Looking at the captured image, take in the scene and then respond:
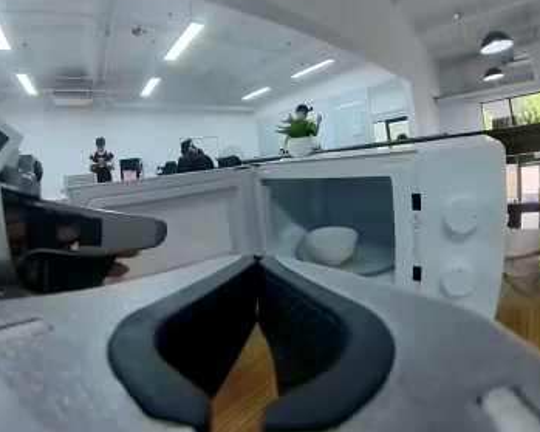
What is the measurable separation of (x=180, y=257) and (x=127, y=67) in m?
5.27

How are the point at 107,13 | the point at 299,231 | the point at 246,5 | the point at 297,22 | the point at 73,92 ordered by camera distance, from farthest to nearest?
the point at 73,92 → the point at 107,13 → the point at 297,22 → the point at 246,5 → the point at 299,231

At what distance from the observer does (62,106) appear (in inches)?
156.32

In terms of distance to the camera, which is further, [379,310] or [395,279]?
[395,279]

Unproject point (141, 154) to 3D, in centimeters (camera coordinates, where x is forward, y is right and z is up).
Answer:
(494.8, -304.1, 132.4)

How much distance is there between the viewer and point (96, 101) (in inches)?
169.16

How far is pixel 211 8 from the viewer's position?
243.8 cm

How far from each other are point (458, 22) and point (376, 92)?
215.2cm

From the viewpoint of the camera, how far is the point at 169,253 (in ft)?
1.39

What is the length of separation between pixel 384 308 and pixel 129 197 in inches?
15.51

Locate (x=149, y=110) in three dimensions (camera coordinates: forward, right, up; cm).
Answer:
(487.8, -298.2, 242.2)

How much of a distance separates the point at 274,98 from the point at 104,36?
3.84 metres

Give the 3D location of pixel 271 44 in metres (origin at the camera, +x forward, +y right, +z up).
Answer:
(3.586, 0.046, 3.179)

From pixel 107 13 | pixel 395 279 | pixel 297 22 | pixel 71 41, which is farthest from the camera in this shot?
pixel 71 41

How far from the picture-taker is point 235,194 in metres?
0.49

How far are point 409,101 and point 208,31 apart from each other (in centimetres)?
397.9

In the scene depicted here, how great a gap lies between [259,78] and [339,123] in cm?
216.1

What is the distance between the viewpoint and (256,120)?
5282mm

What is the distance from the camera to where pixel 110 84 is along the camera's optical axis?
412.1 centimetres

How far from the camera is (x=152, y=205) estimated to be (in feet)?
1.27

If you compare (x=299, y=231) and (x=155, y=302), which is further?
(x=299, y=231)

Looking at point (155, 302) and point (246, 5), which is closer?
point (155, 302)

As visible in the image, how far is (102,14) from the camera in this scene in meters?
2.06
